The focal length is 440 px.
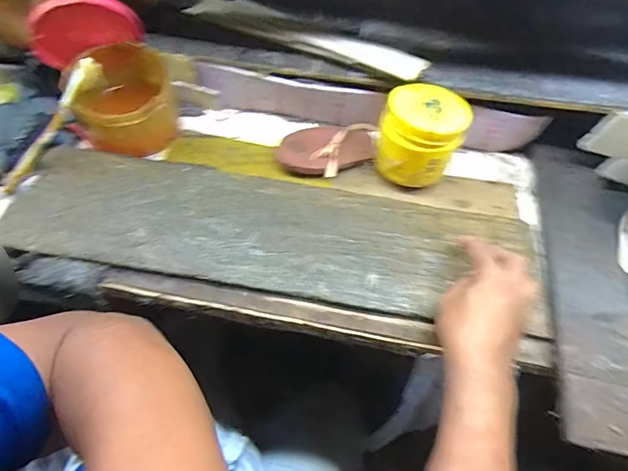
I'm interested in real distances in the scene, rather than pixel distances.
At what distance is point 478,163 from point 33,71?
0.609 m

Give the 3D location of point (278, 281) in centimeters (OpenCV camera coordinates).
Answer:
(-3.8, 4.9, 47.2)

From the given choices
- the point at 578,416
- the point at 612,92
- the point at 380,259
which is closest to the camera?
the point at 578,416

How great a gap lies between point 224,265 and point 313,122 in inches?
10.91

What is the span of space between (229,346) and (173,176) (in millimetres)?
423

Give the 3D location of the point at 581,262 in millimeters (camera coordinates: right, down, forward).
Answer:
(306, 31, 507)

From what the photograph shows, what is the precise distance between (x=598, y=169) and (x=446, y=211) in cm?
22.6

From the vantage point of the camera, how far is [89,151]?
550 mm

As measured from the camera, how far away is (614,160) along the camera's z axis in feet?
1.887

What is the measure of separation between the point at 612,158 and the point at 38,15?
2.325 feet

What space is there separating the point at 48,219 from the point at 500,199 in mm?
545

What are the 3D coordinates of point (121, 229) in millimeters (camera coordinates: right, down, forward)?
(-213, -7, 491)

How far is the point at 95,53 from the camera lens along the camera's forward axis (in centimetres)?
55.7

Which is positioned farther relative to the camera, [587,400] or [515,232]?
[515,232]

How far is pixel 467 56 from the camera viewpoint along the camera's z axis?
0.610 meters

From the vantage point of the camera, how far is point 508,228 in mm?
533

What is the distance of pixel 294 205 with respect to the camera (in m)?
0.527

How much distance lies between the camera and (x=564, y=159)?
23.78 inches

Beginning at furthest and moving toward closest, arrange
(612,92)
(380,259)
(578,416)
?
(612,92) → (380,259) → (578,416)

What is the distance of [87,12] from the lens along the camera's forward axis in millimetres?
502

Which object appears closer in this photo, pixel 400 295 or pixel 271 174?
pixel 400 295

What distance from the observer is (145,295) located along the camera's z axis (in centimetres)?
45.9
